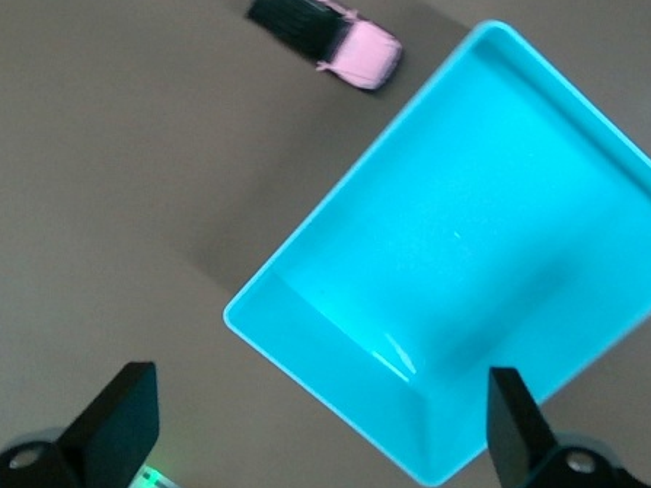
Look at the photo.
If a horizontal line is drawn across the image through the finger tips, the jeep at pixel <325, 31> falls above it.
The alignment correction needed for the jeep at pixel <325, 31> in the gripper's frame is 2cm left and 14cm up.
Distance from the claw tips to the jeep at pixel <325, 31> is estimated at 34cm.
